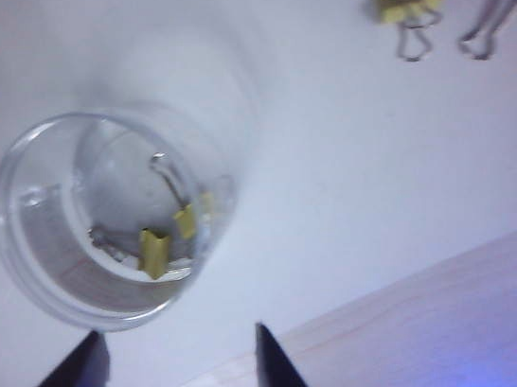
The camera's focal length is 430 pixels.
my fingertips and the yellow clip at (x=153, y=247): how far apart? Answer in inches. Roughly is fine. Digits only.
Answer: 6
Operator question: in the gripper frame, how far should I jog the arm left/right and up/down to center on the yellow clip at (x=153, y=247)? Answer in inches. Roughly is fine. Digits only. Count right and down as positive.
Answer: (-1, 3)
